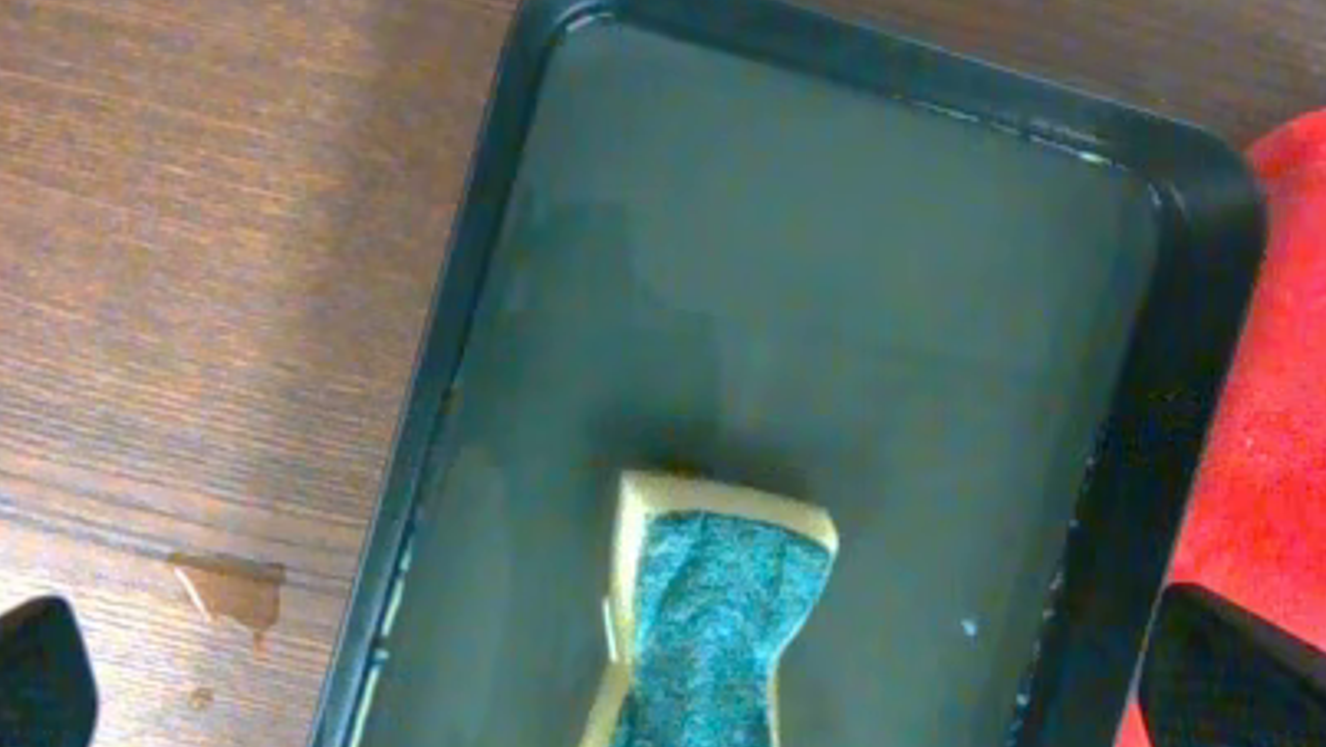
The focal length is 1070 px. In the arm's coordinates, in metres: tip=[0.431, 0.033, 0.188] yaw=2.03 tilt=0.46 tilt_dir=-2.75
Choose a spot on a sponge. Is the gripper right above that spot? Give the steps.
Sponge: pixel (728, 547)
Where the gripper would land: (597, 397)
Gap right in the picture ≈ 0.033 m
Gap up in the picture ≈ -0.034 m
Picture right, in the arm's axes = (cos(yaw), sin(yaw)) = (cos(2.03), sin(2.03)) = (-0.443, 0.896)
Picture up, in the arm's axes = (-sin(yaw), cos(yaw)) = (-0.896, -0.443)
Move = gap right · picture right + gap up · picture up = 0.033 · (-0.443, 0.896) + (-0.034) · (-0.896, -0.443) = (0.016, 0.045) m
Target = tip + move = (0.431, 0.033) + (0.016, 0.045) = (0.447, 0.078) m
Distance to move = √(0.016² + 0.045²) = 0.048 m
Lined up (within 0.02 m)? 0.048 ≥ 0.02, so no
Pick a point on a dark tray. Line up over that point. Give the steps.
Dark tray: pixel (853, 271)
Where the gripper would land: (597, 397)
Gap right in the picture ≈ 0.069 m
Gap up in the picture ≈ 0.034 m
Picture right, in the arm's axes = (cos(yaw), sin(yaw)) = (cos(2.03), sin(2.03)) = (-0.443, 0.896)
Picture up, in the arm's axes = (-sin(yaw), cos(yaw)) = (-0.896, -0.443)
Move = gap right · picture right + gap up · picture up = 0.069 · (-0.443, 0.896) + 0.034 · (-0.896, -0.443) = (-0.061, 0.047) m
Target = tip + move = (0.431, 0.033) + (-0.061, 0.047) = (0.370, 0.080) m
Distance to move = √((-0.061)² + 0.047²) = 0.077 m
Lined up already (within 0.02 m)? 0.077 ≥ 0.02, so no
